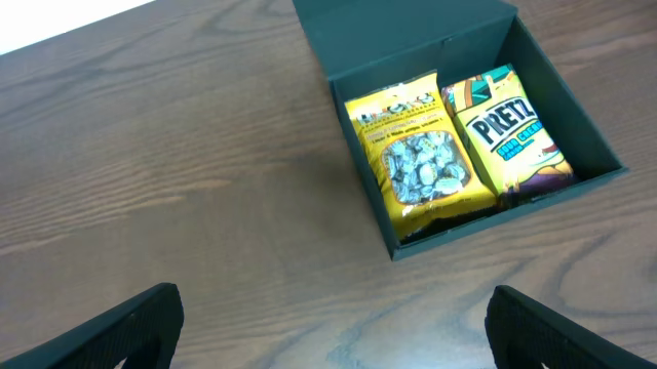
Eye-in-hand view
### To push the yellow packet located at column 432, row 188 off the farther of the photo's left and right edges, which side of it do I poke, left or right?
right

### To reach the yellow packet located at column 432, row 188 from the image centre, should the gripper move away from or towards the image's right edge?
towards

